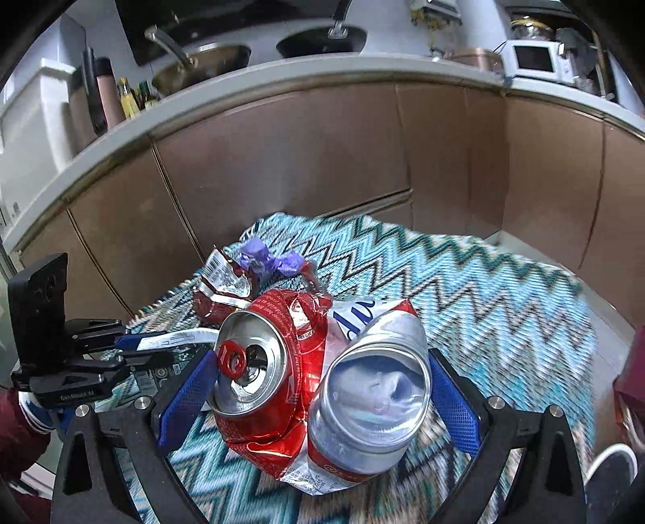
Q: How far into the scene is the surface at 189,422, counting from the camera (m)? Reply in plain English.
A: Along the camera's viewing axis, the surface at 189,422 is 0.072 m out.
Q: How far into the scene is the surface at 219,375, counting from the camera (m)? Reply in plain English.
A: Along the camera's viewing axis, the surface at 219,375 is 0.102 m out.
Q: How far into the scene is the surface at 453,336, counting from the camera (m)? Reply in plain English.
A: Along the camera's viewing axis, the surface at 453,336 is 0.214 m out.
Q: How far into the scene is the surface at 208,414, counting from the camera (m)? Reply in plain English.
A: Along the camera's viewing axis, the surface at 208,414 is 0.205 m out.
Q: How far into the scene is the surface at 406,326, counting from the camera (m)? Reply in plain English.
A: Along the camera's viewing axis, the surface at 406,326 is 0.100 m out.
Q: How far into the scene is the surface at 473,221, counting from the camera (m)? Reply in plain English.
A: Along the camera's viewing axis, the surface at 473,221 is 0.825 m out.
